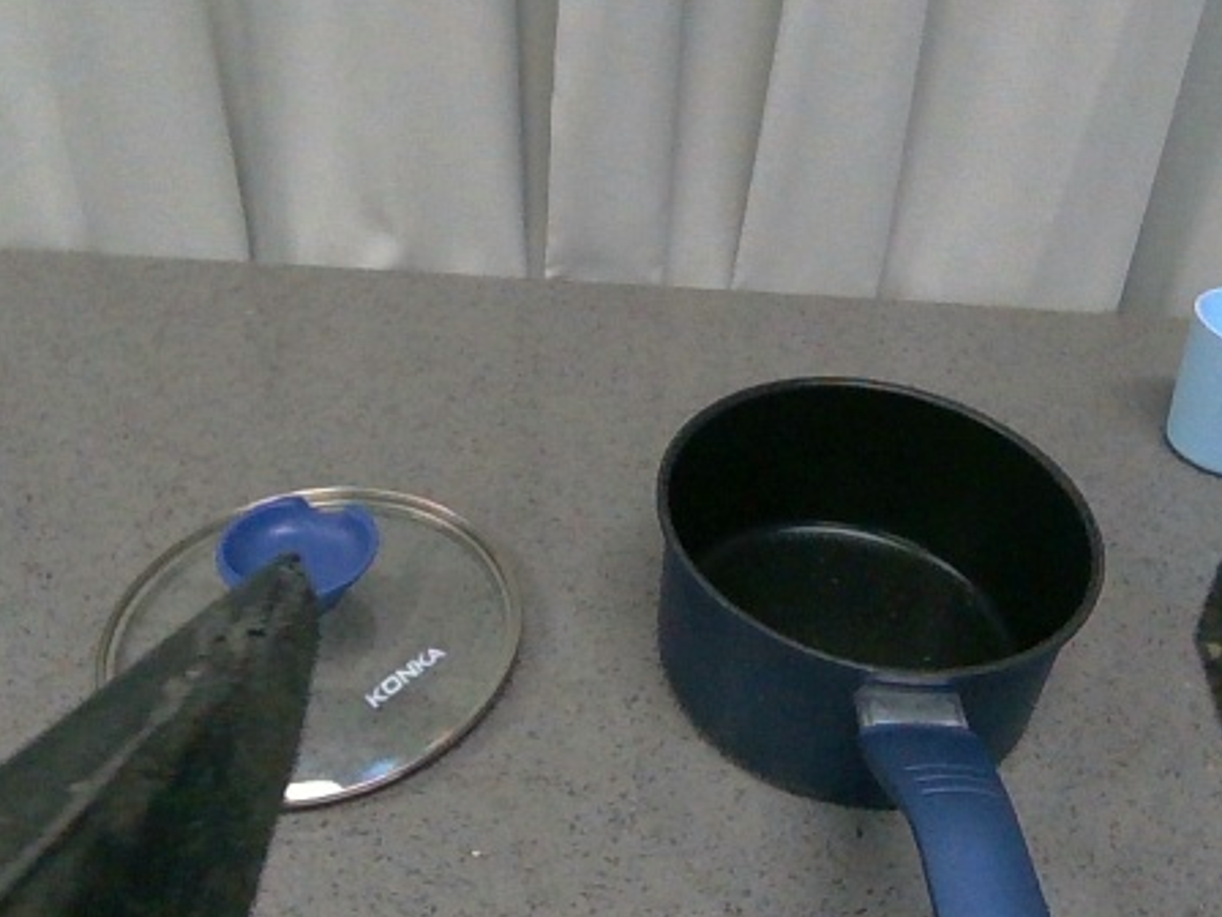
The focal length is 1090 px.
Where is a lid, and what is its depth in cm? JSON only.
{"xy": [415, 656], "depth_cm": 45.2}
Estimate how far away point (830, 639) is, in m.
0.471
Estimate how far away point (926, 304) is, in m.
0.736
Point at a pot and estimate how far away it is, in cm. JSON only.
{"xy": [882, 569], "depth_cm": 50.8}
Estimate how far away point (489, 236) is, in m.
0.712
